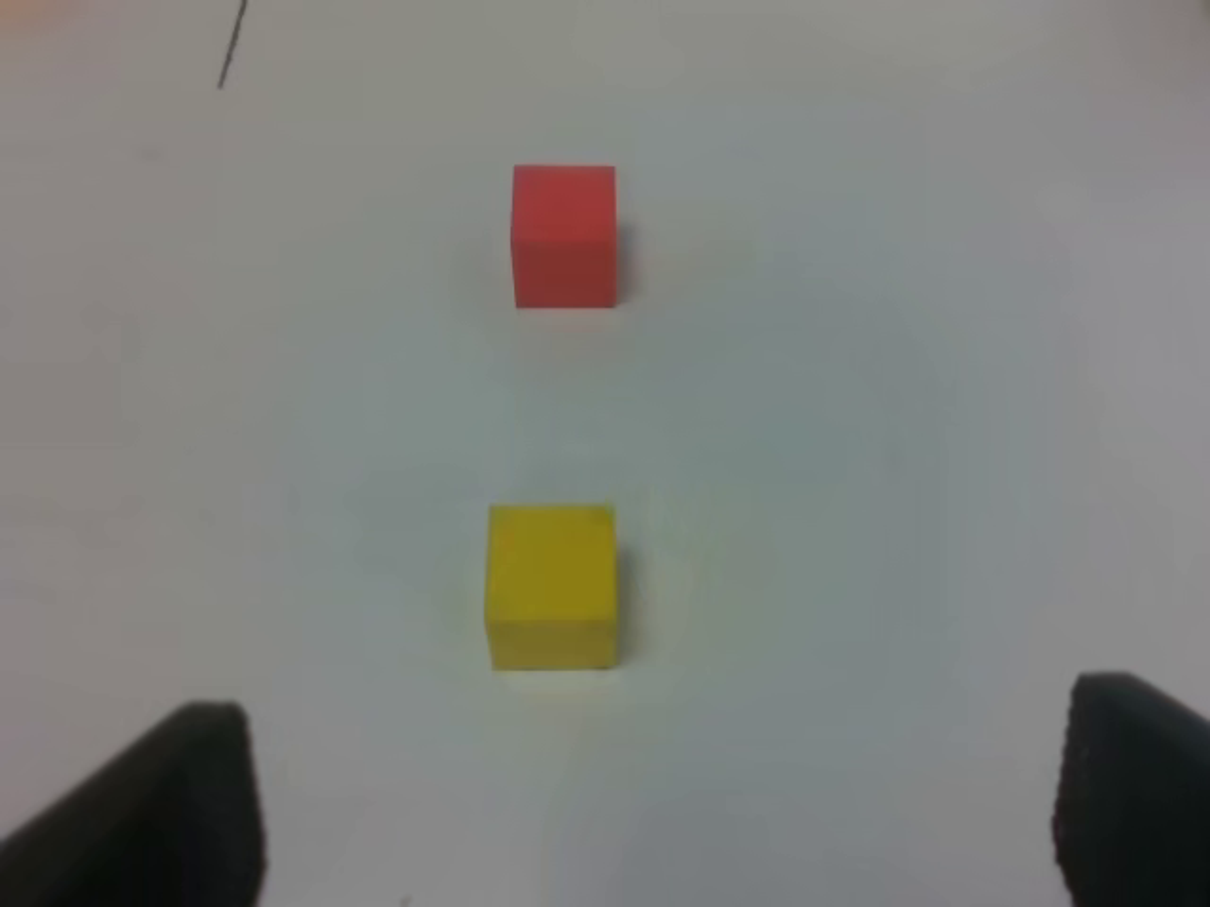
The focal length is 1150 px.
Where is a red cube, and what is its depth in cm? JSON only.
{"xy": [564, 231], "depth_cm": 43.2}
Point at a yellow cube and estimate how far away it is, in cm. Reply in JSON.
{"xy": [551, 584], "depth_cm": 35.0}
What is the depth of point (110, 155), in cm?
50.9
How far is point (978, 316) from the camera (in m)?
0.468
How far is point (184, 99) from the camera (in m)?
0.533
